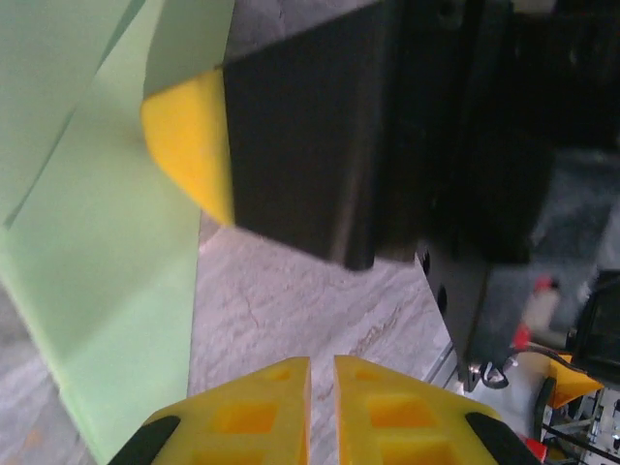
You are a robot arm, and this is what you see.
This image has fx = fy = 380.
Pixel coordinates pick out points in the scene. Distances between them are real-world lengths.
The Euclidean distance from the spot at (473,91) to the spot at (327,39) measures 31 millimetres.
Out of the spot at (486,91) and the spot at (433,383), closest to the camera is the spot at (486,91).
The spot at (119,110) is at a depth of 101 millimetres.
